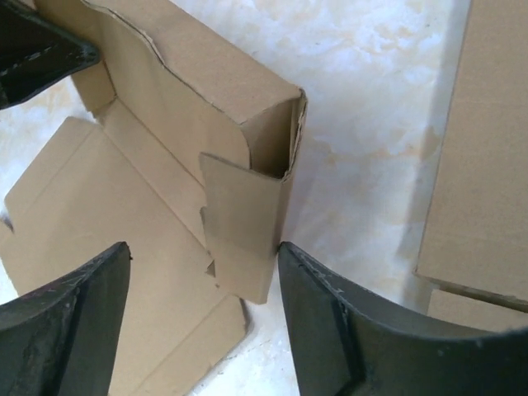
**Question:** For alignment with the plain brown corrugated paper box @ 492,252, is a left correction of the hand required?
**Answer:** no

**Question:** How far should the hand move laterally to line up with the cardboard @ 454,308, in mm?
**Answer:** 110 mm right

